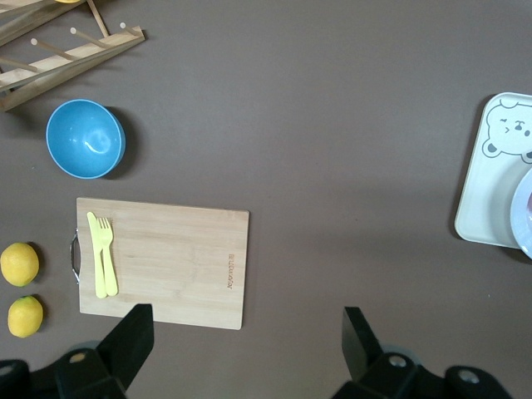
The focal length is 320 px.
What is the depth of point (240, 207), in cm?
60.8
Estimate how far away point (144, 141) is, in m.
0.598
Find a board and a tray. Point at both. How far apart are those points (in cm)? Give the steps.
Board: at (174, 263), depth: about 61.9 cm
Tray: at (482, 208), depth: about 58.4 cm
Offset across the image: about 58.3 cm
Depth offset = 61.9 - 58.4 = 3.5 cm
Straight-line distance = sqrt(offset across the image^2 + depth offset^2) = sqrt(58.3^2 + 3.5^2) = 58.4 cm
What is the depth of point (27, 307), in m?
0.628
